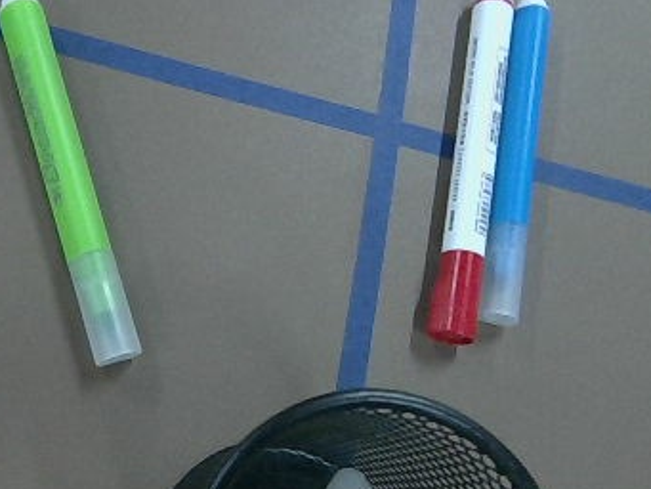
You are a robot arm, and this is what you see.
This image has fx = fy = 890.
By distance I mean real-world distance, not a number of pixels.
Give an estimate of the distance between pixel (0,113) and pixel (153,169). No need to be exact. It comes to 6 cm.
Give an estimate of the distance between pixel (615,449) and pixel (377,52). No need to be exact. It comes to 17 cm.
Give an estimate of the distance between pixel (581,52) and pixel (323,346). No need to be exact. It comes to 17 cm.
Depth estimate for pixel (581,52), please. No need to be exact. That's 38 cm.
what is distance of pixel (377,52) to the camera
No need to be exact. Roughly 35 cm.
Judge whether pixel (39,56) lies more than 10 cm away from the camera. Yep.
